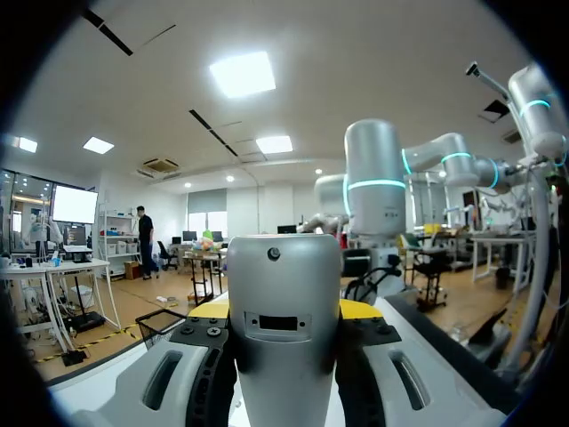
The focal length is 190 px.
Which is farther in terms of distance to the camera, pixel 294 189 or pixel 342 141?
pixel 294 189

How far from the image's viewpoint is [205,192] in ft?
18.233

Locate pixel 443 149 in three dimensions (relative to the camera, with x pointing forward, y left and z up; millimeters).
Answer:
(449, -528, 240)

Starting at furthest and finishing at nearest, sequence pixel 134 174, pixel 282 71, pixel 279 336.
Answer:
1. pixel 134 174
2. pixel 282 71
3. pixel 279 336

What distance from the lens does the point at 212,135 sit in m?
2.737

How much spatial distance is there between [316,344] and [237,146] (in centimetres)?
364.5

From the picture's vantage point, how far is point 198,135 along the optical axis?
263.8 centimetres

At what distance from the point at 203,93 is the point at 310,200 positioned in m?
4.102

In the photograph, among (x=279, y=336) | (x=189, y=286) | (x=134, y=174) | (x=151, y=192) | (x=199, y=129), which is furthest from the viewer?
(x=151, y=192)

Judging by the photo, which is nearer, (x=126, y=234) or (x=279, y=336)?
(x=279, y=336)

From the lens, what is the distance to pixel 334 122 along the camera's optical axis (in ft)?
8.541

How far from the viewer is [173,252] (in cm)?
496.4

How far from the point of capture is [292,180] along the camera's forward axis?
5.352m

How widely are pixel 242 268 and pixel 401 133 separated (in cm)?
367.7

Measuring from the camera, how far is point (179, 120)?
6.875ft

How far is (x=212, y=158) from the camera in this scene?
3.673 metres

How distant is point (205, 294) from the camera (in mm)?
2161

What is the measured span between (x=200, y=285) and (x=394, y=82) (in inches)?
170.99

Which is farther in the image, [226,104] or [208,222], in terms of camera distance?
[208,222]

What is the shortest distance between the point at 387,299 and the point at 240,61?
207.2 cm

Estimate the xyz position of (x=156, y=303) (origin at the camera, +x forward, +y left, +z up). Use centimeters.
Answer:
(205.3, 192.5, -122.4)

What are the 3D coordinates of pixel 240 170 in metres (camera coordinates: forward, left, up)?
(4.326, 1.162, 1.194)

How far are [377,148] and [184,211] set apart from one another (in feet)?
21.621
